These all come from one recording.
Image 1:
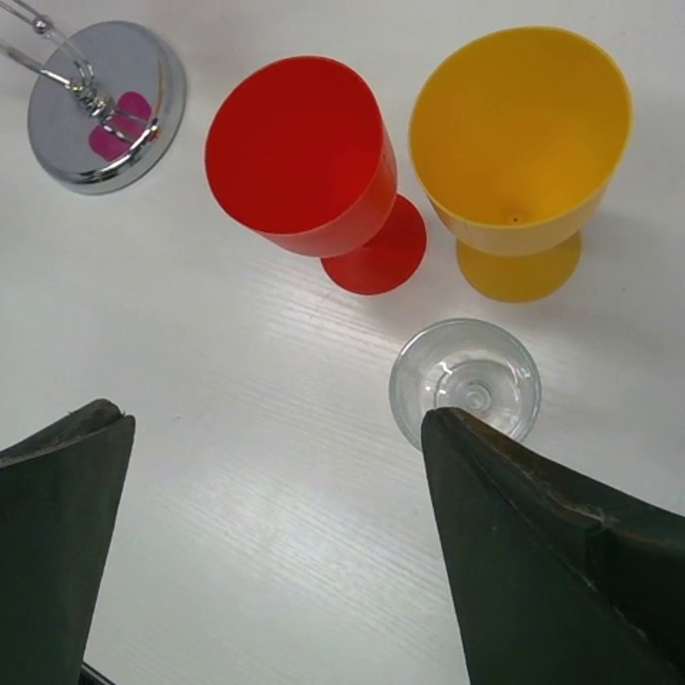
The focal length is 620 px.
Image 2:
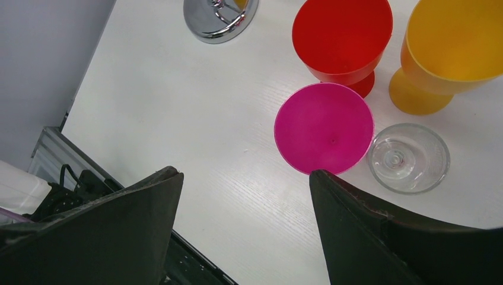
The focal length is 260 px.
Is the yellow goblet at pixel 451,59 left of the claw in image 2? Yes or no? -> No
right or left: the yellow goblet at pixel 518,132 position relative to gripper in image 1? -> Right
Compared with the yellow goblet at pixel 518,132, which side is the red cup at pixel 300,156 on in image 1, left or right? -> Left
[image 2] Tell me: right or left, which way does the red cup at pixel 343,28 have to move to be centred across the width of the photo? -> Left
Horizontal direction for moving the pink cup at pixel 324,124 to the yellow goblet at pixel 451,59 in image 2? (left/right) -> Right
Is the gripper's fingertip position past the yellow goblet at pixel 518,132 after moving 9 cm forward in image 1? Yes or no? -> No
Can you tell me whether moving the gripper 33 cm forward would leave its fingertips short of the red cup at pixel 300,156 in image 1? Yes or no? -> No
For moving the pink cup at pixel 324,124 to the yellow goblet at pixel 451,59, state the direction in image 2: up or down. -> Up
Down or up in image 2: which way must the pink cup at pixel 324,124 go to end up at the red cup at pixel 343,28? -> Up
